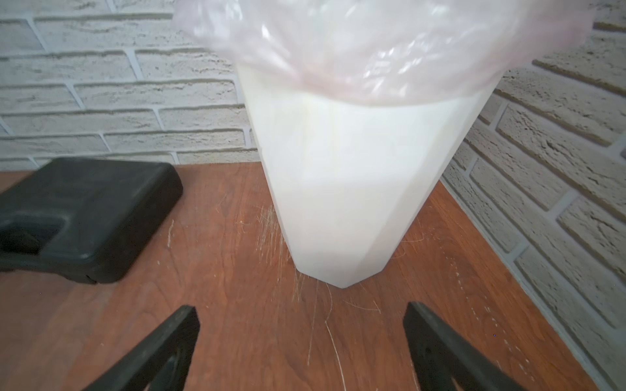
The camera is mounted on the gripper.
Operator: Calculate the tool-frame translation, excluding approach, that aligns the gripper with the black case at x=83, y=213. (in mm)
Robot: 306 to the left and 72 down
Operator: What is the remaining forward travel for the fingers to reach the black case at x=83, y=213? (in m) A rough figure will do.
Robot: 0.19
